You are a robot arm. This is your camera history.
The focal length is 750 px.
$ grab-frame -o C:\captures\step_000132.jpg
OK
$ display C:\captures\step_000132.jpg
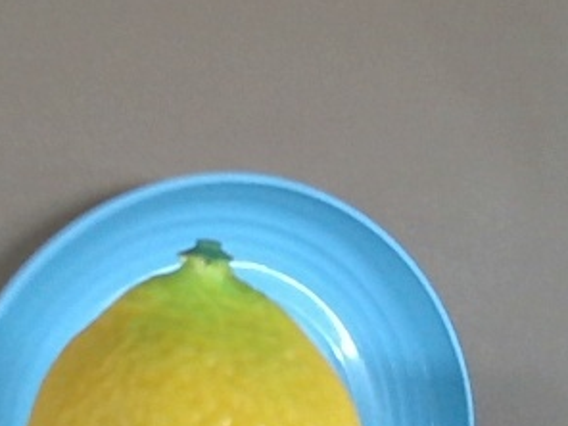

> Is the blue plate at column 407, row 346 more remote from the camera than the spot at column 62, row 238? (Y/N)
Y
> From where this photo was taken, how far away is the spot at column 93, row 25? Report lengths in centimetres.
It's 26.7 centimeters away.
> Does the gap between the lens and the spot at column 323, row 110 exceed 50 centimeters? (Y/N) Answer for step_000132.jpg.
N
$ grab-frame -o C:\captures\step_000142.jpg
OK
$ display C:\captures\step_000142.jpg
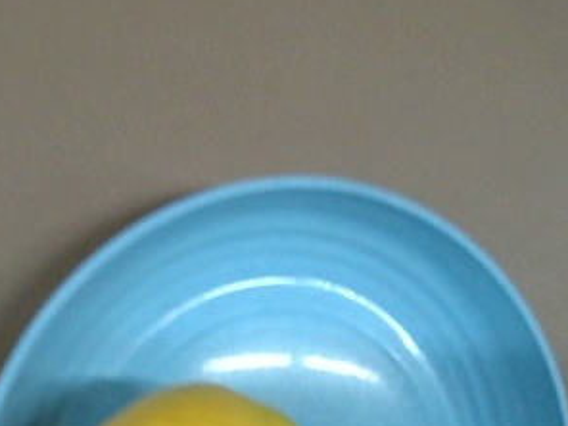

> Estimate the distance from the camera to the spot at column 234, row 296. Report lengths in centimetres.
Approximately 22.9 centimeters.
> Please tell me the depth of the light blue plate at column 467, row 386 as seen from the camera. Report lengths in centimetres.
Roughly 25.7 centimeters.
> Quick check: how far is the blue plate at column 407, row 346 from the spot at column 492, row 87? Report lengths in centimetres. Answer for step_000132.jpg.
I'd say 13.1 centimeters.
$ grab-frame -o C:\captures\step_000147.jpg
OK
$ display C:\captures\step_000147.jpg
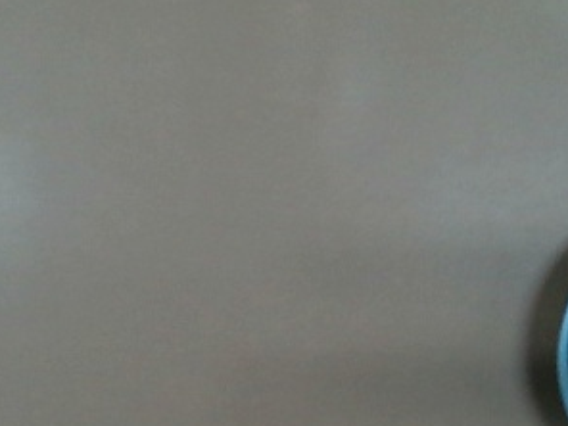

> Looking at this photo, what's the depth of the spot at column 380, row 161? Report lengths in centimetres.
Roughly 49.5 centimeters from the viewpoint.
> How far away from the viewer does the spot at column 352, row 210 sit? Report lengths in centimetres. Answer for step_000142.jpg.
About 23.4 centimeters from the camera.
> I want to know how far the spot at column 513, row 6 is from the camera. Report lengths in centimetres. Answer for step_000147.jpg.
The camera is 50.6 centimeters from the spot at column 513, row 6.
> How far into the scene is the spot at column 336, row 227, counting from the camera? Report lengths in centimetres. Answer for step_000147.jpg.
49.1 centimeters.
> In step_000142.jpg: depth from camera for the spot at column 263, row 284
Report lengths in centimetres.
Approximately 23.3 centimeters.
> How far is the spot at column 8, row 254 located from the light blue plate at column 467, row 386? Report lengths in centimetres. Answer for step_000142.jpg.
About 15.8 centimeters.
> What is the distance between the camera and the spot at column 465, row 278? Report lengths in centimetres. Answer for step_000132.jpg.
About 33.1 centimeters.
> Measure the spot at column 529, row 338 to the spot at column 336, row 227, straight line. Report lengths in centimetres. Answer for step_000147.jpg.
roughly 15.3 centimeters
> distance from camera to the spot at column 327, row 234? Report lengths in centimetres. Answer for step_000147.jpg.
I'd estimate 49.0 centimeters.
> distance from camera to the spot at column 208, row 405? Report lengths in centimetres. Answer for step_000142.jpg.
Close to 18.8 centimeters.
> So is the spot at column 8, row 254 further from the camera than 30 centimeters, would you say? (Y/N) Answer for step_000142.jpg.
N
